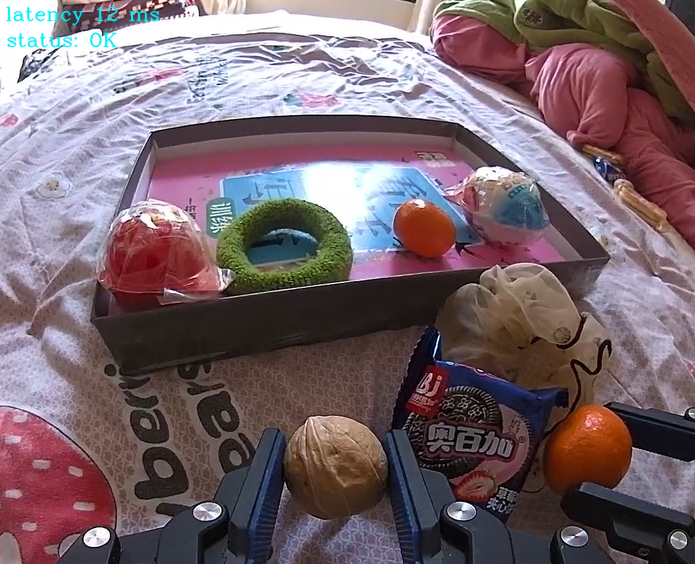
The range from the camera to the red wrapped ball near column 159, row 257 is 136 millimeters.
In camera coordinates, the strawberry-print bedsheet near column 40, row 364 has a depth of 142 millimeters.
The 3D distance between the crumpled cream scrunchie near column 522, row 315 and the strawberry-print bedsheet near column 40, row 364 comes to 231 millimeters.
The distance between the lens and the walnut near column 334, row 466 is 96 millimeters.
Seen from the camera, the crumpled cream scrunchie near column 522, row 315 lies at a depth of 145 millimeters.
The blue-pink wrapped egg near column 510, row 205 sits 217 millimeters from the camera.
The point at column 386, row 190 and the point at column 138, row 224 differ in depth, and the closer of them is the point at column 138, row 224.
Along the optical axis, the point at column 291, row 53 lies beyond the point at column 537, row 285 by 470 millimeters.
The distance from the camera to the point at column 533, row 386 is 146 millimeters.
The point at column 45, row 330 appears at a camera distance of 162 millimeters.
